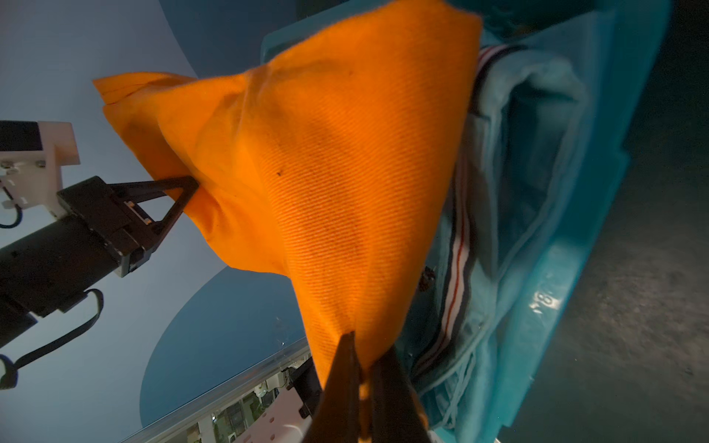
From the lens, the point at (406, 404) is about 6 cm away.
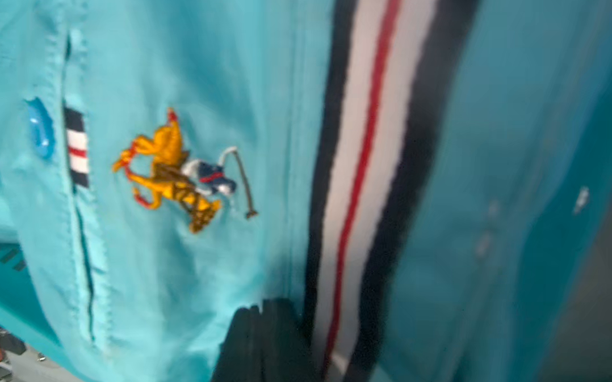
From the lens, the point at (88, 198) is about 11 cm away.
